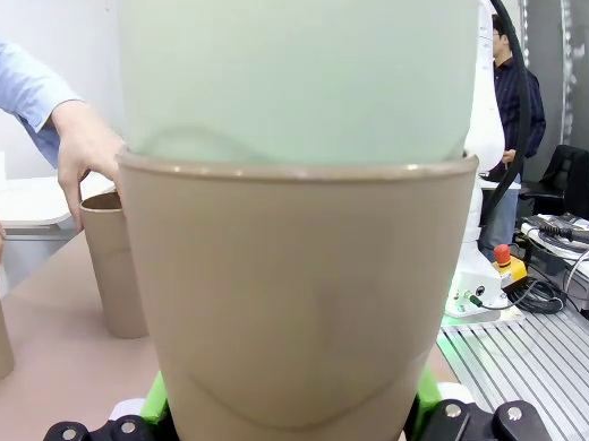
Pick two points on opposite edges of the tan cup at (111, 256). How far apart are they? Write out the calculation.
Real size ≈ 17.3 cm
Edges: (98, 196), (130, 337)
Apparent size = √((130 − 98)² + (337 − 196)²) = 145 px
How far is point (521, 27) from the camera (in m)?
2.945
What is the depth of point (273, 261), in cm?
6.5
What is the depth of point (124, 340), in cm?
45.8
